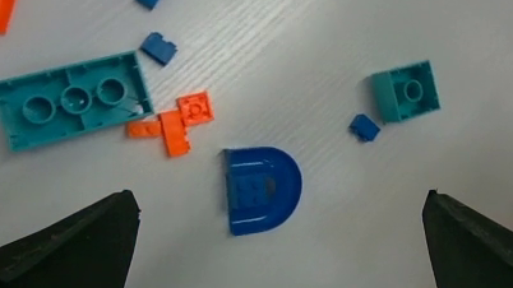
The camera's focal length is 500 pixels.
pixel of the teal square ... (405, 91)
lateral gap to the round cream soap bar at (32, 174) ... Can't see any round cream soap bar
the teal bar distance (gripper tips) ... 138 mm
